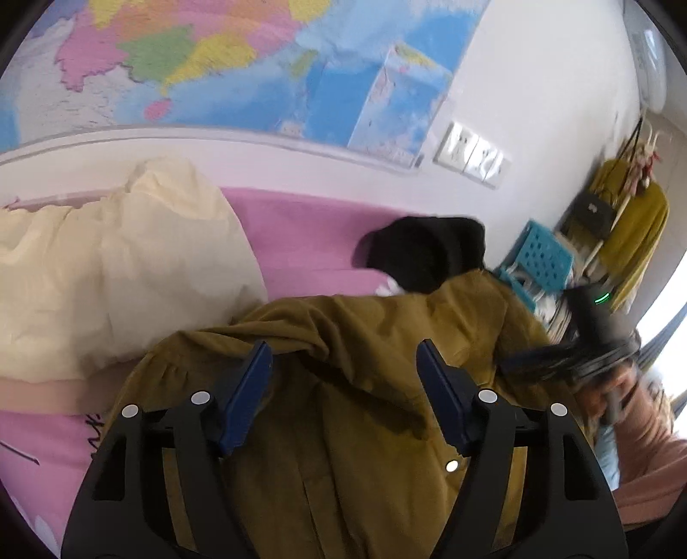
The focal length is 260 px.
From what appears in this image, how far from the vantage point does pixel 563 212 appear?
32.93 inches

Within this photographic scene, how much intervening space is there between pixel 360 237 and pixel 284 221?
153 millimetres

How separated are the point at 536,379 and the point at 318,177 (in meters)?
0.44

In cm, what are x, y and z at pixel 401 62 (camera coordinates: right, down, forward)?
(8.3, -32.3, 28.9)

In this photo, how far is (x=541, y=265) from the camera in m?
0.69

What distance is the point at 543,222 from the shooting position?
0.81 m

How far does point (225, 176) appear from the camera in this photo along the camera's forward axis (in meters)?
0.32

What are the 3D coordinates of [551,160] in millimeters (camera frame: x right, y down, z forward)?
(638, -373, 573)

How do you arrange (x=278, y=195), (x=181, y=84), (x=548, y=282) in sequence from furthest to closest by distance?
(x=548, y=282) > (x=278, y=195) > (x=181, y=84)

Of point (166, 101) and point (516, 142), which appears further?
point (516, 142)

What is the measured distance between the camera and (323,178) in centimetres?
39.2

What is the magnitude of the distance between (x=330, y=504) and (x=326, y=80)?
1.465ft

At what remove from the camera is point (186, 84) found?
0.688 feet

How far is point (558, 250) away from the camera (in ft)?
2.07

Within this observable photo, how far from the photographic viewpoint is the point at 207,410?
6.2 cm

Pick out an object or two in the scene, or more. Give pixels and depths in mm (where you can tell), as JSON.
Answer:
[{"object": "pink bed sheet", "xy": [301, 232], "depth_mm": 425}, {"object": "teal crate", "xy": [545, 254], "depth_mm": 672}, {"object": "black garment", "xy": [425, 254]}, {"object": "large olive-mustard jacket", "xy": [344, 387]}, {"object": "cream pillow", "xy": [107, 267]}, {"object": "wall map", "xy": [258, 65], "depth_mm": 233}]

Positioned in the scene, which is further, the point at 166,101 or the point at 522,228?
the point at 522,228

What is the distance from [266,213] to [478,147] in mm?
444
